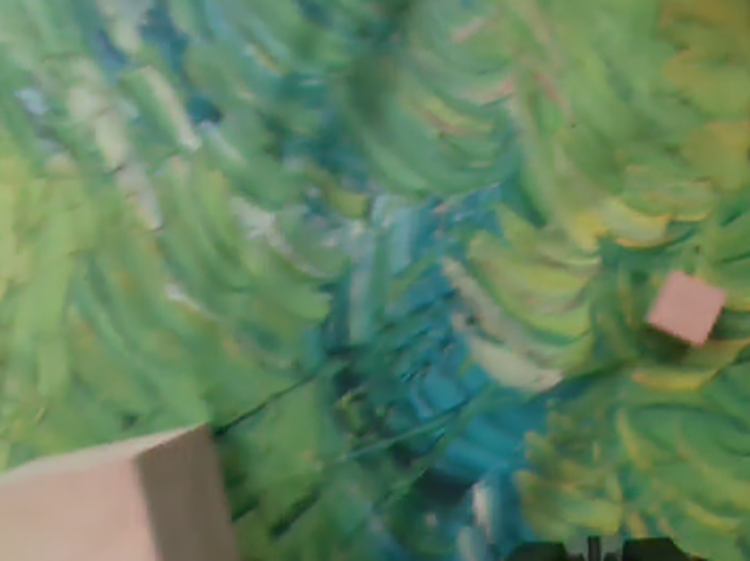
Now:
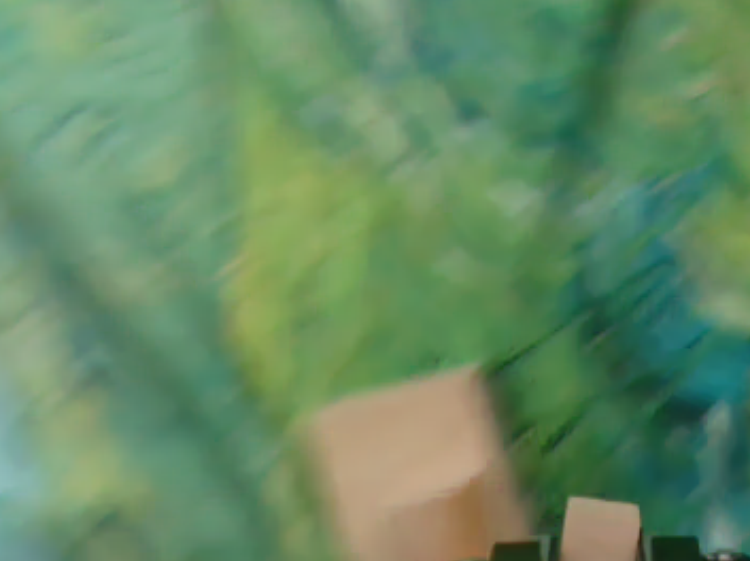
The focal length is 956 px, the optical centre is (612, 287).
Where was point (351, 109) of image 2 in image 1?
[71, 101]
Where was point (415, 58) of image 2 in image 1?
[151, 38]
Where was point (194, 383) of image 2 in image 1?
out of view
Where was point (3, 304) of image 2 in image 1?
out of view
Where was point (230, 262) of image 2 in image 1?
out of view
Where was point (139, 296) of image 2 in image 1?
out of view
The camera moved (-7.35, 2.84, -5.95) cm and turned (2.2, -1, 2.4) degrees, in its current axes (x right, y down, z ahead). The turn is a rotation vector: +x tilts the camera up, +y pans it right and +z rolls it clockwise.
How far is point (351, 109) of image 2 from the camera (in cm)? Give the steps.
In image 1: (71, 101)
Lens distortion: small
With the camera's turn undone = (71, 101) rotated by (-2.2, 1, -2.4) degrees = (90, 162)
Shift in x = 90 − 351 = -261 px
Pixels from centre = 90 − 612 = -522 px
Depth = (focal length × move right − pixels from centre × move ahead) / shift = (956 × (-7.35) − (-522) × (-5.95)) / (-261) = (-7026.6 − 3105.9) / (-261) = -10132.5 / (-261) = 38.8 cm
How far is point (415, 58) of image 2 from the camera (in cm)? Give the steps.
In image 1: (151, 38)
Lens distortion: small
With the camera's turn undone = (151, 38) rotated by (-2.2, 1, -2.4) degrees = (166, 97)
Shift in x = 166 − 415 = -249 px
Pixels from centre = 166 − 612 = -446 px
Depth = (focal length × move right − pixels from centre × move ahead) / shift = (956 × (-7.35) − (-446) × (-5.95)) / (-249) = (-7026.6 − 2653.7) / (-249) = -9680.3 / (-249) = 38.9 cm
